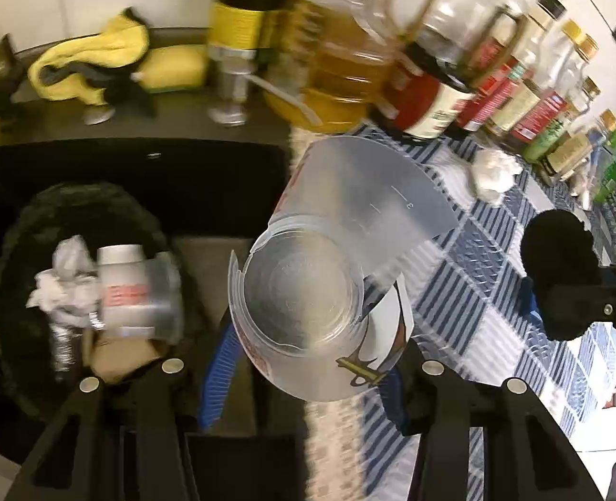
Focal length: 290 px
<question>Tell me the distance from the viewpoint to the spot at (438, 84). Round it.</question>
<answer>23 centimeters, roughly.</answer>
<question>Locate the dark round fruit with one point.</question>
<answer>I can't answer that: there isn't a dark round fruit in the photo.</answer>
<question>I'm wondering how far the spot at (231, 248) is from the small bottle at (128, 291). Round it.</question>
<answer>It comes to 19 centimeters.</answer>
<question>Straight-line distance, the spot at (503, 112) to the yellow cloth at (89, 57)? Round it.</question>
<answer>I get 50 centimeters.</answer>
